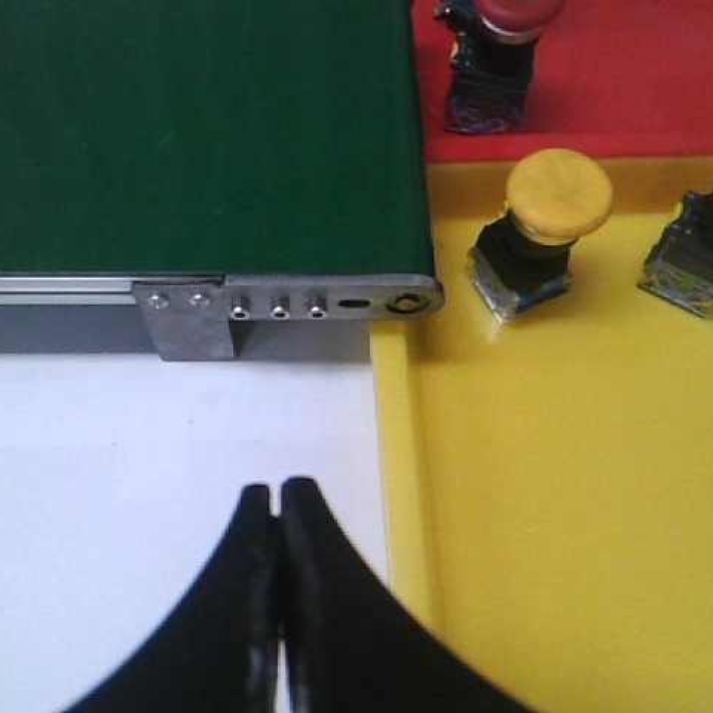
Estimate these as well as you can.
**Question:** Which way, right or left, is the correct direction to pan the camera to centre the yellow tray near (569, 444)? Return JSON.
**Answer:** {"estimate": "right"}

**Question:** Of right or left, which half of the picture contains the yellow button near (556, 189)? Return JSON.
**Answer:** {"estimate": "right"}

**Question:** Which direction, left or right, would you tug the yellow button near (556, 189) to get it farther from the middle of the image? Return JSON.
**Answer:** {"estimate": "right"}

